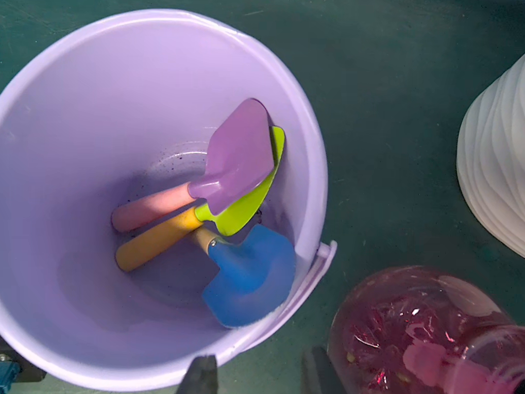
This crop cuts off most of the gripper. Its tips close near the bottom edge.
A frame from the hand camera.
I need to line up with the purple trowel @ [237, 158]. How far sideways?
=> Left: 0.6 cm.
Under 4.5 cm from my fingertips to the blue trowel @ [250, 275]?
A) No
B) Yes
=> A
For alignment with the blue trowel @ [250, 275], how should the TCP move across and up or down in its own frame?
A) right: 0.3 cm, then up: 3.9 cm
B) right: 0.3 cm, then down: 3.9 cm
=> B
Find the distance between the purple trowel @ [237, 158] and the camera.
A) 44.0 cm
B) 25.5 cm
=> B
